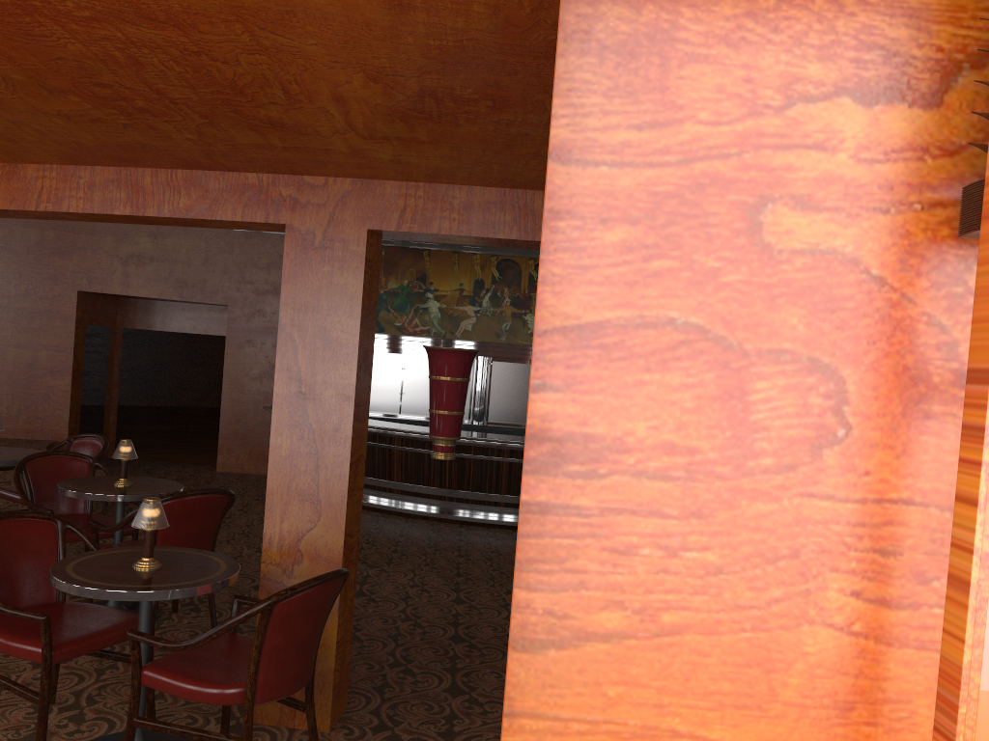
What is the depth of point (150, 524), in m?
3.042
